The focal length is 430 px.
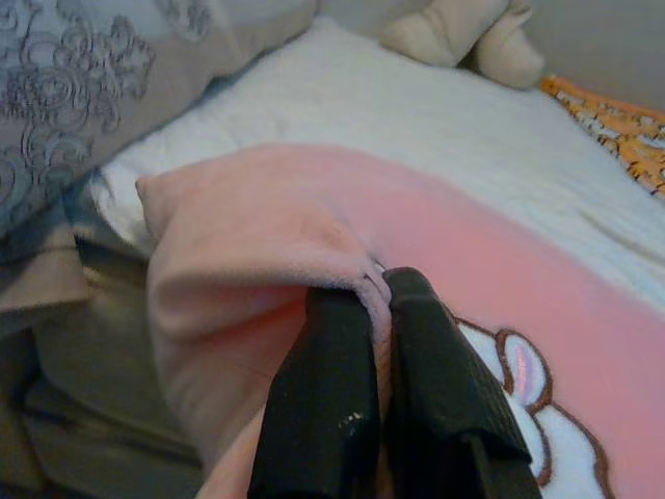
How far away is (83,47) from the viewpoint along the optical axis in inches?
13.57

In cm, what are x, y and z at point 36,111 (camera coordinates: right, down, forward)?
(-22.5, -10.4, 31.5)

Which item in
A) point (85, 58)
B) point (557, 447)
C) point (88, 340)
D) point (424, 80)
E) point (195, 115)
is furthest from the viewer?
point (424, 80)

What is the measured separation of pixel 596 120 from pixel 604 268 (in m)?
0.774

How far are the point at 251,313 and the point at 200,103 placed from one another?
0.539 meters

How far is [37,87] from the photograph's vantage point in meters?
0.313

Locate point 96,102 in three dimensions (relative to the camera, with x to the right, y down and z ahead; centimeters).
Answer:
(-20.9, -12.9, 36.5)

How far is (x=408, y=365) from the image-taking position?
0.210 ft

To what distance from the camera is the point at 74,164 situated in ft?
1.170

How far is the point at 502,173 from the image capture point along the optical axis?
0.658m

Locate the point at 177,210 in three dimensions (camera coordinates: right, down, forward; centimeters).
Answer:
(-9.3, -2.3, 24.7)

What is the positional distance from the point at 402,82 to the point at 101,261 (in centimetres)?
75.7

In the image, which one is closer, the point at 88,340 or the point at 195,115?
the point at 88,340

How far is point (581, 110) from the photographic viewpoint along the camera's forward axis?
1130 mm

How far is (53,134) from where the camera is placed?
33.1 cm

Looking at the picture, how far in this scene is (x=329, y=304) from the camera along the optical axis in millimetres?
74

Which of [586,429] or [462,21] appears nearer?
[586,429]

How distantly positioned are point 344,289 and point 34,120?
1.136 feet

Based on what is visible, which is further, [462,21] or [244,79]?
[462,21]

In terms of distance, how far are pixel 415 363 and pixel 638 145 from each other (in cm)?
119.2

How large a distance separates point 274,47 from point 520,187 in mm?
579

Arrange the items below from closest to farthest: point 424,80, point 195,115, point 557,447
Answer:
point 557,447
point 195,115
point 424,80

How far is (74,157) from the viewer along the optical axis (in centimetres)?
35.5
